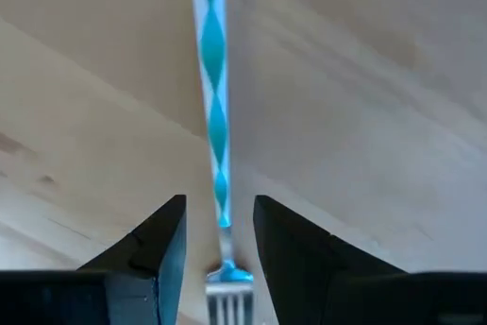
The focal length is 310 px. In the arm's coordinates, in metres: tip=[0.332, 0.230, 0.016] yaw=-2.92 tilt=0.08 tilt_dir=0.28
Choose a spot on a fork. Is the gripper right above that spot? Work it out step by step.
Fork: pixel (215, 127)
Going straight down, the gripper lands at: (226, 183)
Offset right in the picture ≈ -0.005 m
Offset up in the picture ≈ 0.025 m
Picture right, in the arm's axes = (cos(yaw), sin(yaw)) = (cos(-2.92), sin(-2.92)) = (-0.976, -0.220)
Picture up, in the arm's axes = (-sin(yaw), cos(yaw)) = (0.220, -0.976)
Move = offset right × picture right + offset up × picture up = -0.005 × (-0.976, -0.220) + 0.025 × (0.220, -0.976) = (0.010, -0.023) m
New position = tip + move = (0.332, 0.230) + (0.010, -0.023) = (0.342, 0.207) m
Distance to move = √(0.010² + (-0.023)²) = 0.025 m
Lined up (within 0.02 m)? 0.025 ≥ 0.02, so no
